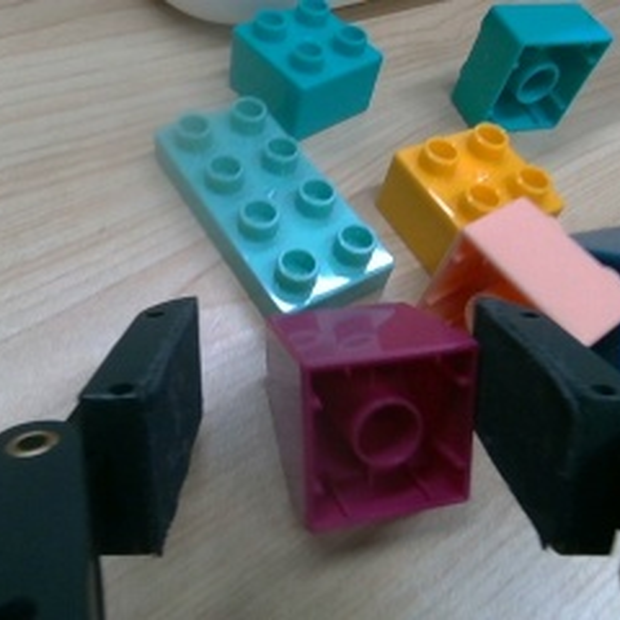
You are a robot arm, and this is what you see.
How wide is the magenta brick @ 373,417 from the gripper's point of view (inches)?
1.0 in

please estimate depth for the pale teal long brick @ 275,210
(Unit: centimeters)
12.8 cm

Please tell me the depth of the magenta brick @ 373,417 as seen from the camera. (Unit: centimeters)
8.6 cm

